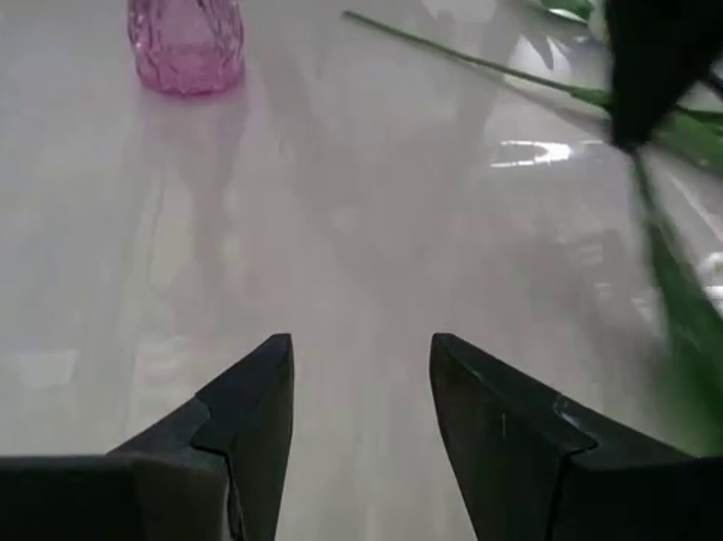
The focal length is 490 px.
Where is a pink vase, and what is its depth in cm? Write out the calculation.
Position in the image: (187, 43)
Edges: (131, 46), (243, 46)
Size in pixels = 243 − 131 = 112 px
Physical size ≈ 6.3 cm
Depth = focal length × physical size / size in pixels = 490 × 6.3 / 112 = 27.6 cm
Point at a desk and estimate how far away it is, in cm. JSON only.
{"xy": [56, 253], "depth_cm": 21.5}
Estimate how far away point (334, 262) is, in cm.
22.4
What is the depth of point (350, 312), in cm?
20.8
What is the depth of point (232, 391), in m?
0.077
